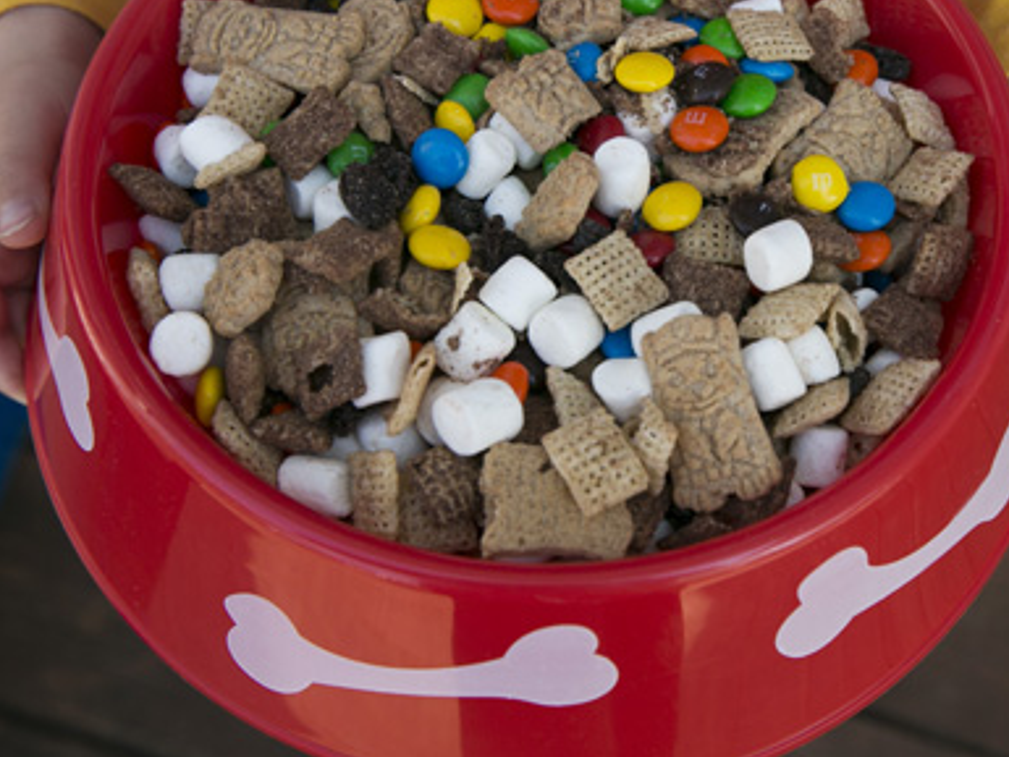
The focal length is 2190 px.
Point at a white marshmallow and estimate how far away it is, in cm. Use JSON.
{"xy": [478, 415], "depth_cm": 45.1}
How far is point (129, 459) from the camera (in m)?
0.445
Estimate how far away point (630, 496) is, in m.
0.448
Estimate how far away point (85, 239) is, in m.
0.455
